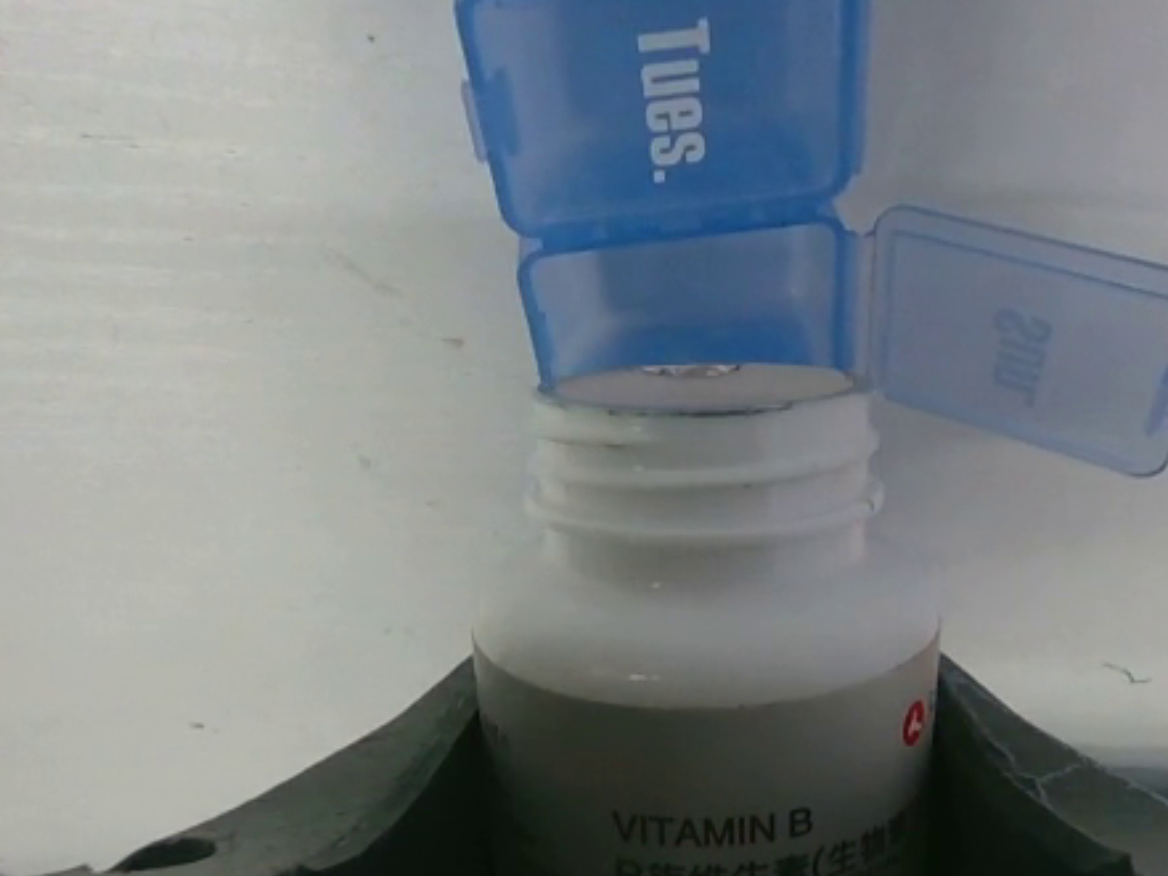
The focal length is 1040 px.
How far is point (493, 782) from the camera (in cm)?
10.9
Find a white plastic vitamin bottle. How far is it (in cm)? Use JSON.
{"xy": [708, 655], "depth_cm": 9.5}
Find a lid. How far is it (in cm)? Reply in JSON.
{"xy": [1042, 342], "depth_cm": 11.5}
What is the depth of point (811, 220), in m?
0.12
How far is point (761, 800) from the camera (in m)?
0.10
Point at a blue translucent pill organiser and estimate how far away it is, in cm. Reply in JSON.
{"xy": [660, 46], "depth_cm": 9.8}
